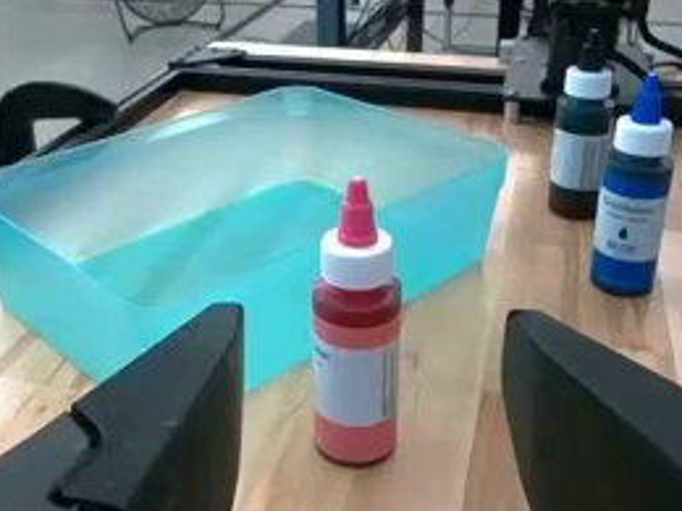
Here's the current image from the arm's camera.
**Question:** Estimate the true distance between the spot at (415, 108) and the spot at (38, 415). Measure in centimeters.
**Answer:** 49.3

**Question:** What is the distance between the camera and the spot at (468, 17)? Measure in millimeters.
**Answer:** 3103

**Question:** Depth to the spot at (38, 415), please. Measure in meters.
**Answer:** 0.377

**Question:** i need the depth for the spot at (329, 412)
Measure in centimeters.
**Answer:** 34.1

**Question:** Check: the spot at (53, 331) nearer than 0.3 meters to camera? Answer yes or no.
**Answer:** No.

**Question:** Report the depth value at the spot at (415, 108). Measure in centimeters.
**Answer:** 77.6

